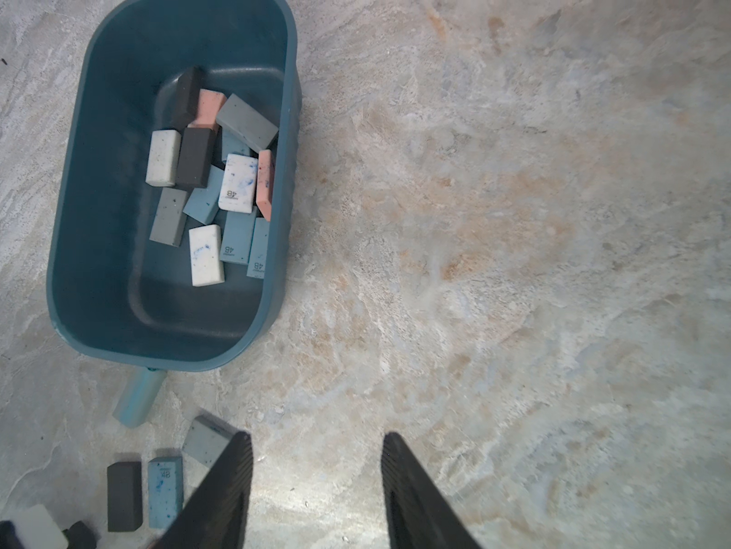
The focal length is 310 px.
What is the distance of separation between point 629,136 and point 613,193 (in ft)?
0.129

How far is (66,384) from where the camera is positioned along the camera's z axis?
0.775ft

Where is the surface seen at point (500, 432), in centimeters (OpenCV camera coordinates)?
(8.7, 9.8, 22.2)

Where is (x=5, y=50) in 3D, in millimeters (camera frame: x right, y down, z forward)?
(-397, -232, 282)

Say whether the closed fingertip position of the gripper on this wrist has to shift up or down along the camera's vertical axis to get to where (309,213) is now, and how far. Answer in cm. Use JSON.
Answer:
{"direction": "up", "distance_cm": 9.6}

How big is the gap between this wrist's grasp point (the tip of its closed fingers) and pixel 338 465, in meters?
0.150

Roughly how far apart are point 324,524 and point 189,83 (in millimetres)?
338

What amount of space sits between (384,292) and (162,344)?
6.54 inches

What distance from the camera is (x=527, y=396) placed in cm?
22.4

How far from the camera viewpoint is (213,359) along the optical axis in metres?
0.168

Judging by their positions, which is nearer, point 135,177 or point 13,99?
point 135,177

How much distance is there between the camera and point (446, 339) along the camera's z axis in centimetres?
23.0

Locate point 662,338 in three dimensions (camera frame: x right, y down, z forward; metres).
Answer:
(0.184, 0.038, 0.226)

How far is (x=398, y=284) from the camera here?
0.773ft

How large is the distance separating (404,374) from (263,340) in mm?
109

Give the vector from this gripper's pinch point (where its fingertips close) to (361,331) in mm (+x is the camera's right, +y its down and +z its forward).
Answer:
(9, -11, 138)

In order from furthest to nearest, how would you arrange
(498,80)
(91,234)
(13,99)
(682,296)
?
(13,99), (498,80), (682,296), (91,234)

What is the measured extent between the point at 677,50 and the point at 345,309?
284 millimetres

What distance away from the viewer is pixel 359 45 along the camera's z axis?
0.853 feet

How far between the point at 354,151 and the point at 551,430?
22.8 cm

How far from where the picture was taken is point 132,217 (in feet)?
0.778

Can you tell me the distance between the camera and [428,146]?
0.248m

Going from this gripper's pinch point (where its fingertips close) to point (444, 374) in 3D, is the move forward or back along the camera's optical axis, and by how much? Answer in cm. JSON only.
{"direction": "forward", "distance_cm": 13.3}

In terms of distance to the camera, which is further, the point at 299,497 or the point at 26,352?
the point at 26,352

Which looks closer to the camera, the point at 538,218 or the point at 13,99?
the point at 538,218

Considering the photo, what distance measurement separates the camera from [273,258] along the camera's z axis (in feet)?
0.571

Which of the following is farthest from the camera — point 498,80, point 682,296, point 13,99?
point 13,99
